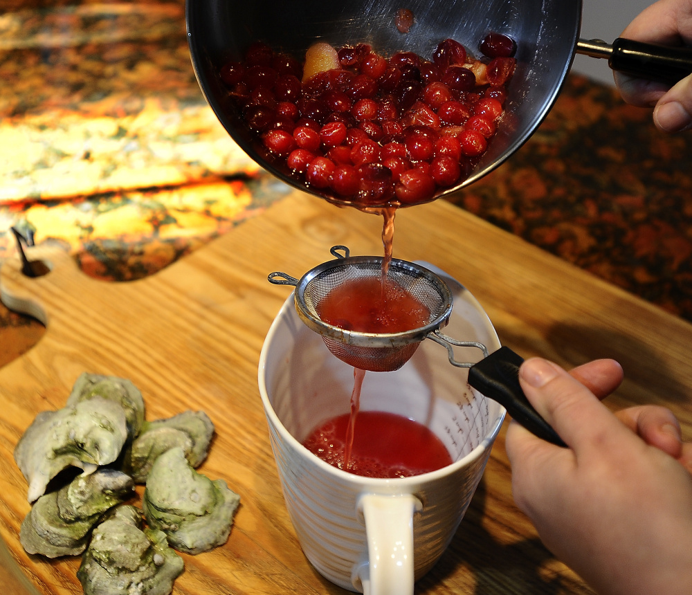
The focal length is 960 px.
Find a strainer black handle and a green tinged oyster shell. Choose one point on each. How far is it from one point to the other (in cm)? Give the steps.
Strainer black handle: pixel (510, 391), depth ~ 37.0 cm
Green tinged oyster shell: pixel (70, 441), depth ~ 45.6 cm
Gap in the image plane ~ 19.7 cm
Depth gap = 45.6 - 37.0 = 8.6 cm
Distance = sqrt(gap in the image plane**2 + depth gap**2) = sqrt(19.7**2 + 8.6**2) = 21.5 cm
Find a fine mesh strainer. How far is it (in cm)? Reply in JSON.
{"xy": [407, 341], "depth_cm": 42.7}
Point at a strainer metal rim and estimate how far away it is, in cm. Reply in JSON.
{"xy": [372, 336], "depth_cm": 41.9}
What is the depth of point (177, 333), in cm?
55.8
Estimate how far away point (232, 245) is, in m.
0.615
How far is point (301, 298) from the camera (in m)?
0.440
